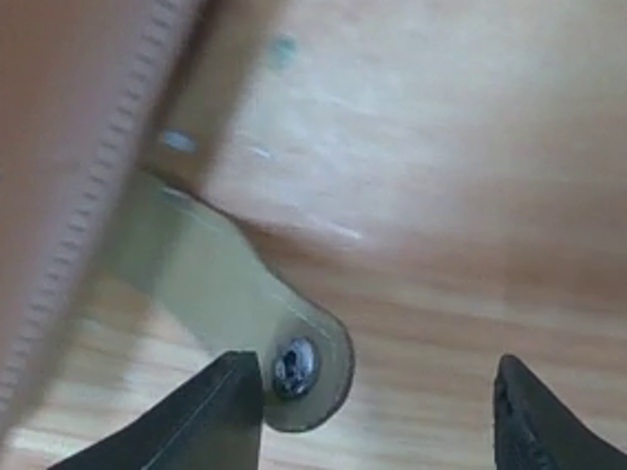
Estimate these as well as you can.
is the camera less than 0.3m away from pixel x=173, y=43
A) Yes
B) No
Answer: A)
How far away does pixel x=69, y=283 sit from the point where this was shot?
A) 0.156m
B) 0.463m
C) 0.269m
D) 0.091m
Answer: A)
